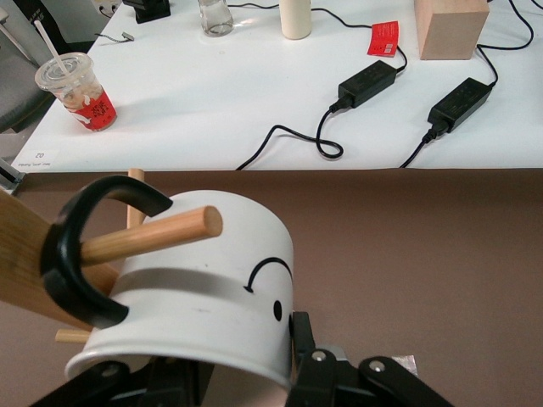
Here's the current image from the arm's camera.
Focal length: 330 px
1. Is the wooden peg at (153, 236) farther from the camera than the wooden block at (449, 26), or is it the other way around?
the wooden block
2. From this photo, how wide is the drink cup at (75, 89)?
85 millimetres
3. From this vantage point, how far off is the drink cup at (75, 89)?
576 millimetres
